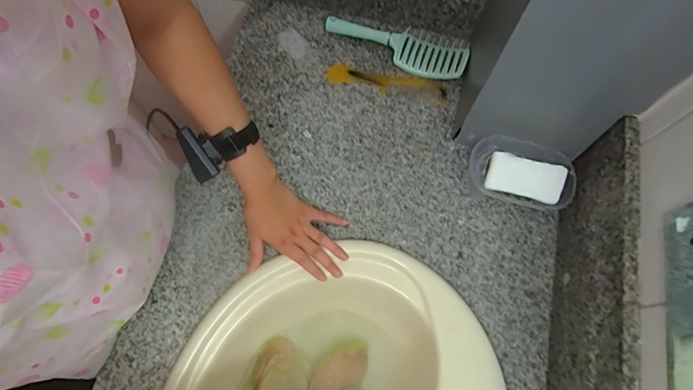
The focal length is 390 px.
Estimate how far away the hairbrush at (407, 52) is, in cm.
68.1
